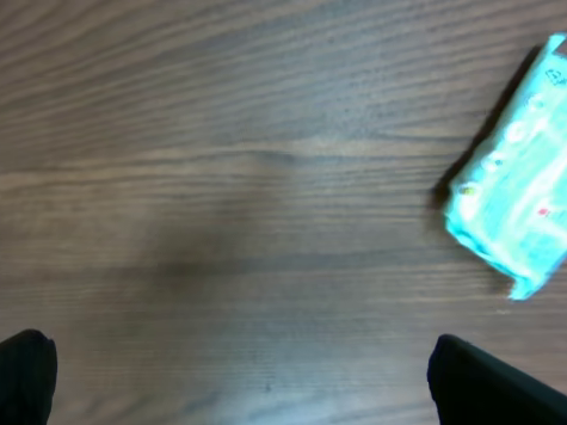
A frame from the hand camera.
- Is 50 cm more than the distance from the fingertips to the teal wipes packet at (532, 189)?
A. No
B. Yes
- B
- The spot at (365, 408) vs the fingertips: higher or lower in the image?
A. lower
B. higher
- A
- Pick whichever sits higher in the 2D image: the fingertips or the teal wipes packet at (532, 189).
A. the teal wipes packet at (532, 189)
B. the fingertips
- A
